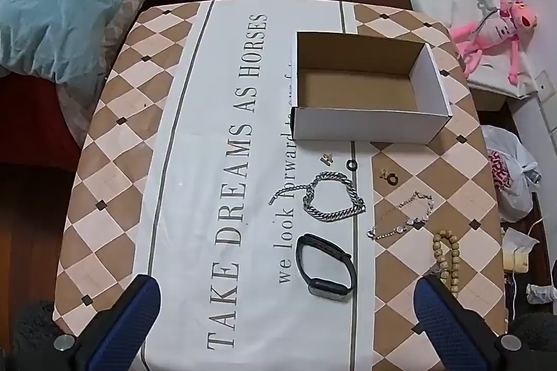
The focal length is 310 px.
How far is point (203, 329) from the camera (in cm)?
29.1
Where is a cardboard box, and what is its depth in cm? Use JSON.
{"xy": [357, 86], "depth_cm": 39.7}
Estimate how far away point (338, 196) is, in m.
0.345
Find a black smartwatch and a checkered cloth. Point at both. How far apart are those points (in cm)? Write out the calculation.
Black smartwatch: pixel (326, 289), depth ≈ 29.7 cm
Checkered cloth: pixel (449, 168), depth ≈ 35.8 cm
Difference across the image ≈ 21.1 cm
Depth difference = 35.8 − 29.7 = 6.1 cm
Total distance = √(difference across the image² + depth difference²) = √(21.1² + 6.1²) = 22.0 cm
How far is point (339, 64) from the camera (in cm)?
39.6
